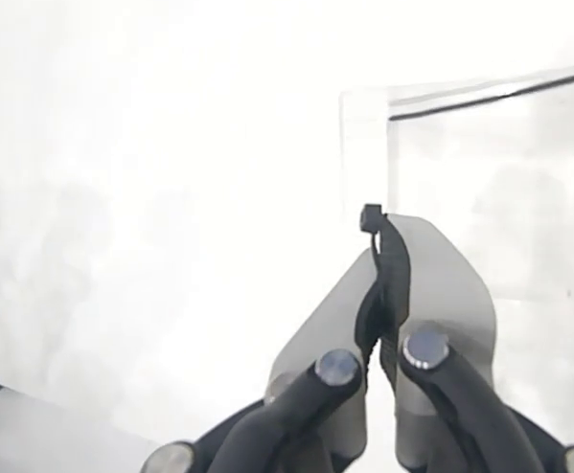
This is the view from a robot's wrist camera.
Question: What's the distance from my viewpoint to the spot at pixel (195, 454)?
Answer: Maybe 3 in.

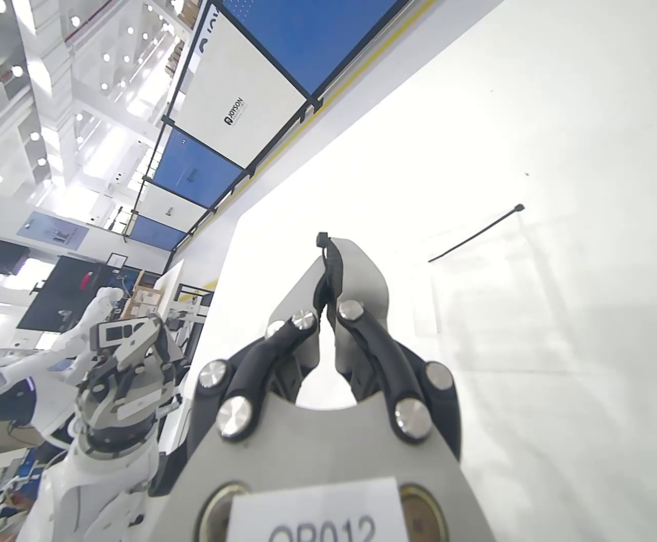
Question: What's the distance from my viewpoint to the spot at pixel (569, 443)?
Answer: Maybe 6 in.

